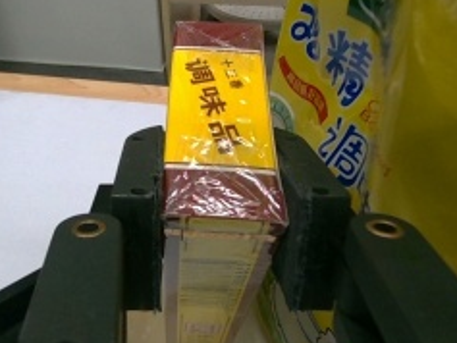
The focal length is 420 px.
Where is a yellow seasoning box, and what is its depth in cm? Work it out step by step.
Position in the image: (224, 207)
Endpoints: (164, 192), (282, 192)
Span in the image = 282 - 164 = 118 px
True span ≈ 2.3 cm
Depth = focal length · true span / span in the image = 420 · 2.3 / 118 = 8.2 cm
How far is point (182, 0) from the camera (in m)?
1.354
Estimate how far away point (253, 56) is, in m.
0.115
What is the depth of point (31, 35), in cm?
151.3
